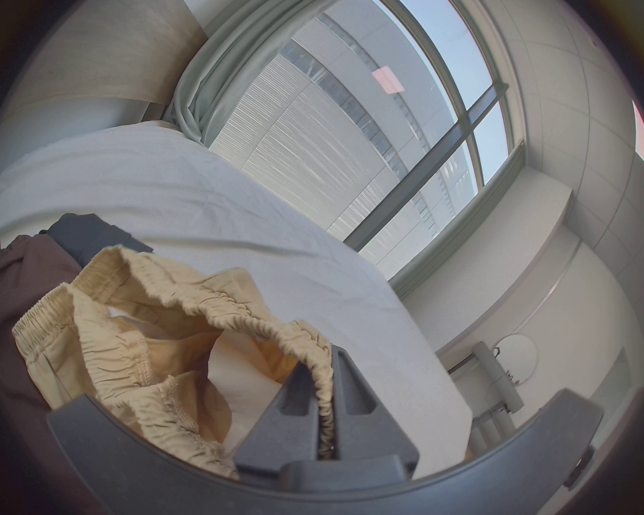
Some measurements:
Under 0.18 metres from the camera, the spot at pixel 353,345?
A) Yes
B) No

B

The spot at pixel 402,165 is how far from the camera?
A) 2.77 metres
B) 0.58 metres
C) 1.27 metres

C

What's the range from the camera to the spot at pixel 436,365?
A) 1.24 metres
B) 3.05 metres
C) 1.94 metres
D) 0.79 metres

D

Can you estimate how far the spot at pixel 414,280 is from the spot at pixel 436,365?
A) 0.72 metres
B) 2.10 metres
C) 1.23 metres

C

